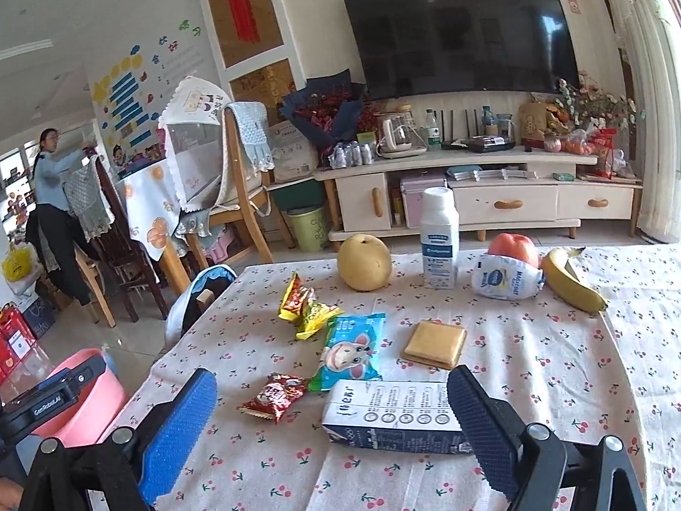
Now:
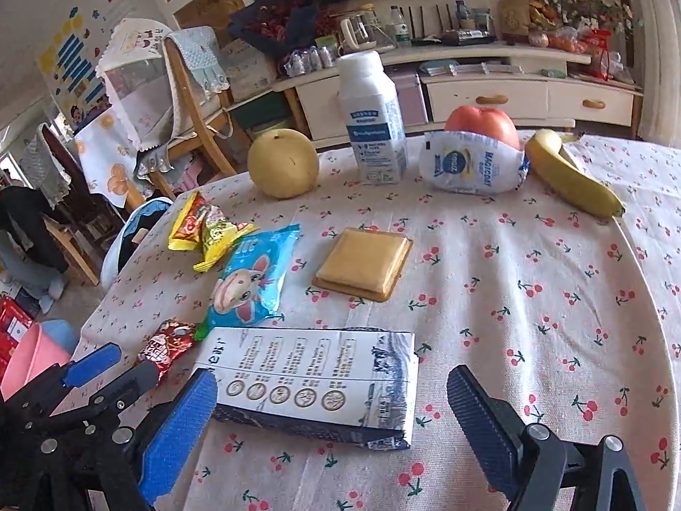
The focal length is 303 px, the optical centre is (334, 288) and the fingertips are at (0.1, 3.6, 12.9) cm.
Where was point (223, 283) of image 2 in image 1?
[330, 350]
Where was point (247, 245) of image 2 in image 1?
[346, 324]
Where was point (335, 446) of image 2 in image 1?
[431, 456]
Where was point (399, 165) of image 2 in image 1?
[454, 276]
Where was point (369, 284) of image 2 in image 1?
[442, 358]
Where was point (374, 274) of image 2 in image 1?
[445, 352]
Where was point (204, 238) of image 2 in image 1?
[305, 313]
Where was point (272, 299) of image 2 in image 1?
[377, 364]
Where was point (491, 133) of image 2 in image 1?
[521, 256]
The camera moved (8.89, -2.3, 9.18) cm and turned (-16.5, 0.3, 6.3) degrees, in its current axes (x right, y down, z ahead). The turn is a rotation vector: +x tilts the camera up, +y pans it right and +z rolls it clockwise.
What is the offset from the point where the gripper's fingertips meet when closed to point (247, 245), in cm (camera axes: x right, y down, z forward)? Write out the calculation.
In image 1: (346, 324)
Lens distortion: small
Corrected for the turn = (346, 324) rotated by (16.5, -0.3, -6.3) degrees = (344, 235)
Parallax in x = 344 − 247 = 97 px
Pixels from centre = 344 − 334 = 10 px
Depth = (focal length × move right − pixels from centre × move ahead) ÷ parallax = (303 × 8.89 − 10 × 9.18) ÷ 97 = (2693.67 − 91.8) ÷ 97 = 2601.87 ÷ 97 = 26.8 cm
Right of the camera ≈ -7.9 cm
Down from the camera ≈ -3.9 cm
Offset = (right, down, depth) − fingertips = (-7.9, -3.9, 26.8) − (0.1, 3.6, 12.9) = (-8.0, -7.5, 13.9) cm
Is that point where the fingertips would close? no
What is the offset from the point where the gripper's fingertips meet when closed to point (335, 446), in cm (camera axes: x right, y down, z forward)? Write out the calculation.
In image 1: (431, 456)
Lens distortion: too large to triangulate
Depth by eye ≈ 14.9 cm
Right of the camera ≈ 0.1 cm
Down from the camera ≈ 8.6 cm
Offset = (right, down, depth) − fingertips = (0.1, 8.6, 14.9) − (0.1, 3.6, 12.9) = (0.0, 5.0, 2.0) cm
Is that point where the fingertips would close? no
